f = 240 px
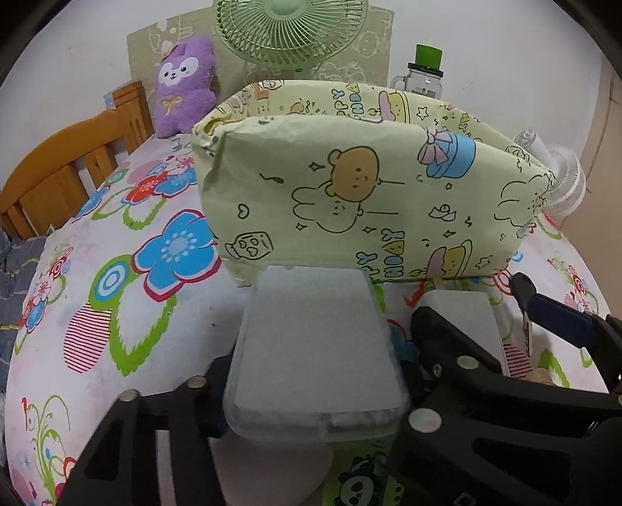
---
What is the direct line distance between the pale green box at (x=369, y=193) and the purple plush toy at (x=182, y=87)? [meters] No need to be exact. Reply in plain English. About 0.46 meters apart.
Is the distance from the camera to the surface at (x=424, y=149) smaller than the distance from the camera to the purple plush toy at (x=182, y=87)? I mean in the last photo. yes
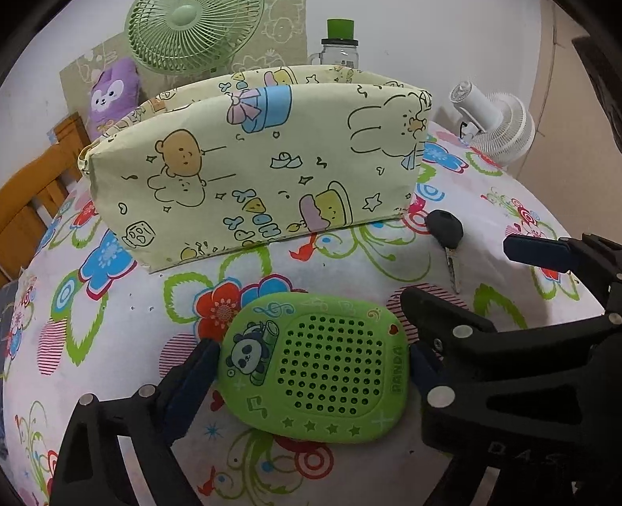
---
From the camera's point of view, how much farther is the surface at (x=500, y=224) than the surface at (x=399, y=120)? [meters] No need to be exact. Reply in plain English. The surface at (x=500, y=224) is 0.07 meters farther back.
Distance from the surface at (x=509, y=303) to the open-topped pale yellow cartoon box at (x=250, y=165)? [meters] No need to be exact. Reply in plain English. ~0.18 meters
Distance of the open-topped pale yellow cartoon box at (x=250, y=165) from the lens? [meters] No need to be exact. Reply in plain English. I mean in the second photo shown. Close to 0.11 meters.
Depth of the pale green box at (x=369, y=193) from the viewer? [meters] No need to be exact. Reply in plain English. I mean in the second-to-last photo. The camera is 0.09 meters from the pale green box at (x=369, y=193).
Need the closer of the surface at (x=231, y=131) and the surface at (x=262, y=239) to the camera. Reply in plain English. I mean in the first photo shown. The surface at (x=231, y=131), I think.
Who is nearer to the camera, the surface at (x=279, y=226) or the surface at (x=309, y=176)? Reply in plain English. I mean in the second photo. Going with the surface at (x=309, y=176).
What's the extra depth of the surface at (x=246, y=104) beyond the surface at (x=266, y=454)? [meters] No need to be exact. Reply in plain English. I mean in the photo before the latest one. 0.06 meters more distance.
